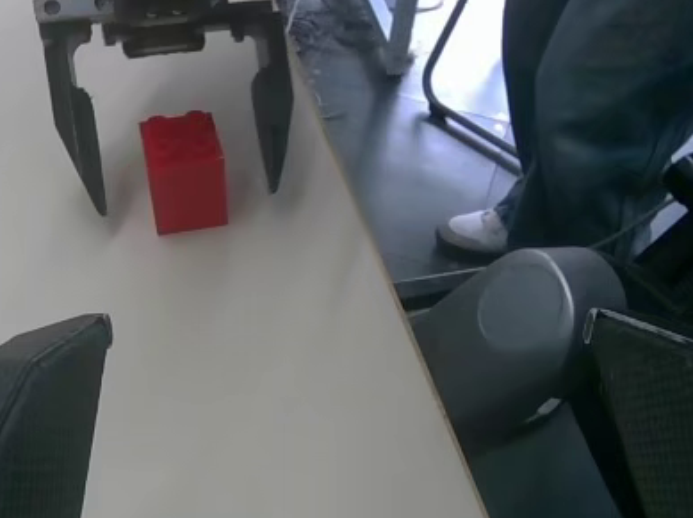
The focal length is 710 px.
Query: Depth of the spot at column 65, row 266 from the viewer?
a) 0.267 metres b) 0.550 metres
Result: a)
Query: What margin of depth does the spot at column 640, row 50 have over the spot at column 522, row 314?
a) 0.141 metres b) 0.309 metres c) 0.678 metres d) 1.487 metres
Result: b)
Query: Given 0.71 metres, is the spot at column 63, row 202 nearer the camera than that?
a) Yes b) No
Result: a)
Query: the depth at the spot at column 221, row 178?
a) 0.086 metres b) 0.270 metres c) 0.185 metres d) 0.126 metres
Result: b)
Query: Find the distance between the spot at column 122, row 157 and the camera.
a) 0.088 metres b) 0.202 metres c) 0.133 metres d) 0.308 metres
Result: d)
